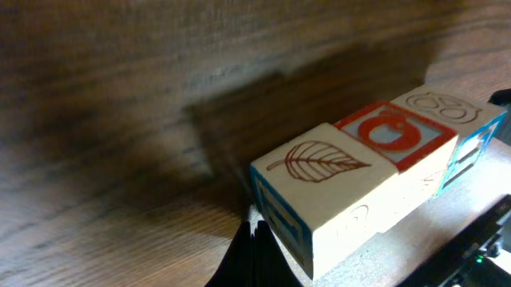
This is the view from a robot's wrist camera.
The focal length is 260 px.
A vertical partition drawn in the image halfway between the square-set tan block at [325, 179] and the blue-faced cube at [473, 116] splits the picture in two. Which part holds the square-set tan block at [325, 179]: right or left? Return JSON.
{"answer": "left"}
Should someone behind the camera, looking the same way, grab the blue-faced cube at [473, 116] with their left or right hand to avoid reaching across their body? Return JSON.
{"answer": "right"}
